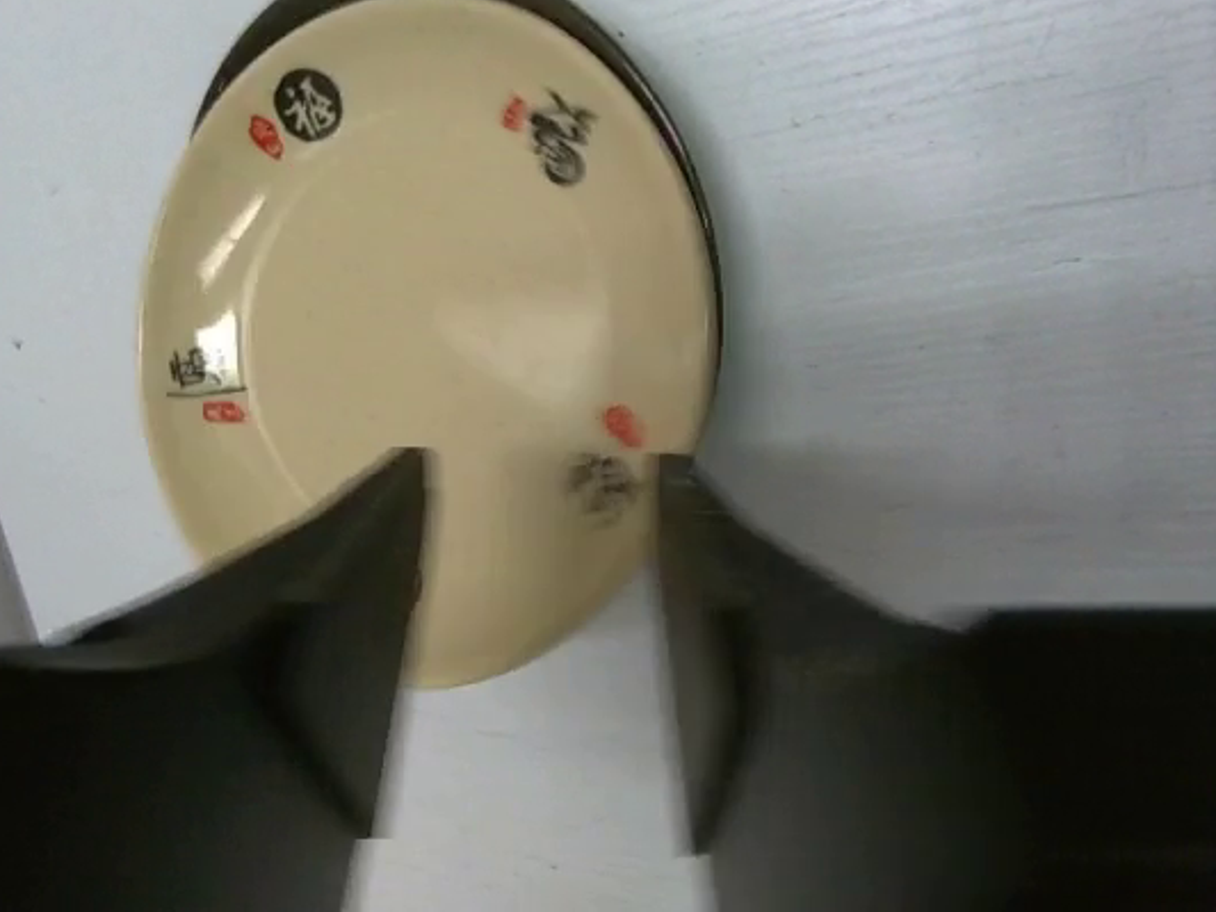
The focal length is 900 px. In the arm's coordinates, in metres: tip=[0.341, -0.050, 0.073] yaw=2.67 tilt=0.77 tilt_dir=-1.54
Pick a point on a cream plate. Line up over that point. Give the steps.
Cream plate: pixel (432, 240)
Spot straight below the gripper: (632, 410)
Error right in the image ~ -0.050 m
Error up in the image ~ 0.033 m
Image right, in the arm's axes = (cos(yaw), sin(yaw)) = (cos(2.67), sin(2.67)) = (-0.891, 0.454)
Image up, in the arm's axes = (-sin(yaw), cos(yaw)) = (-0.454, -0.891)
Move = error right * image right + error up * image up = -0.050 * (-0.891, 0.454) + 0.033 * (-0.454, -0.891) = (0.030, -0.052) m
New position = tip + move = (0.341, -0.050) + (0.030, -0.052) = (0.371, -0.102) m
Length of the move = sqrt(0.030**2 + (-0.052)**2) = 0.060 m
Lined up before the move (within 0.02 m)? 0.060 >= 0.02, so no
